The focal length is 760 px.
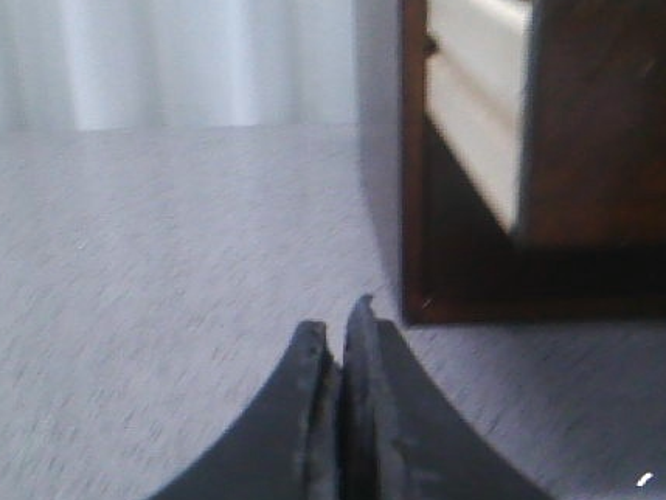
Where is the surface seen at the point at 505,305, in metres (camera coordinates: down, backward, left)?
(0.028, -0.387, -0.087)

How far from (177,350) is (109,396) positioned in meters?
0.044

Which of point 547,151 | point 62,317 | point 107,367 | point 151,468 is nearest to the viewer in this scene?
point 547,151

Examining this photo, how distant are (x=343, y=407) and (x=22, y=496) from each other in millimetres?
215

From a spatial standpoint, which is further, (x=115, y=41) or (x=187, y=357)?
(x=115, y=41)

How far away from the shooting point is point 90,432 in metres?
0.322

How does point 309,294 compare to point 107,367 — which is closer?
point 107,367

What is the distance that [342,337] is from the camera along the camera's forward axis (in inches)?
15.26

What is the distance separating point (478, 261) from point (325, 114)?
45.4 centimetres

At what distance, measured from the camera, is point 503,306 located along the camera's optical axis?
388mm

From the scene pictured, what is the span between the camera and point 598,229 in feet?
0.685

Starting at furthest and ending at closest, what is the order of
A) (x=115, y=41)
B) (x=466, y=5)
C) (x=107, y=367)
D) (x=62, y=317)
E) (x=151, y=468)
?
(x=115, y=41) > (x=62, y=317) > (x=107, y=367) > (x=151, y=468) > (x=466, y=5)

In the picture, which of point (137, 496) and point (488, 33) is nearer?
point (488, 33)

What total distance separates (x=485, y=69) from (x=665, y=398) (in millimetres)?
175

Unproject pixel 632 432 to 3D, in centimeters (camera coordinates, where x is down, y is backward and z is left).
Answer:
(7.3, -31.2, -12.1)

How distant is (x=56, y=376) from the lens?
14.27 inches

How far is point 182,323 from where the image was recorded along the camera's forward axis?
0.403 m

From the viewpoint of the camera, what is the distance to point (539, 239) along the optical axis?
0.210m

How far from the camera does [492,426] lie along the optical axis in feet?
1.042

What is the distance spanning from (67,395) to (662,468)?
24.9cm

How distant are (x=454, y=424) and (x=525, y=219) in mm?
128

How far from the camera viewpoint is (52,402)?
1.125 ft

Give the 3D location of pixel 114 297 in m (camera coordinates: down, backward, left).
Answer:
(0.026, -0.434, 0.123)
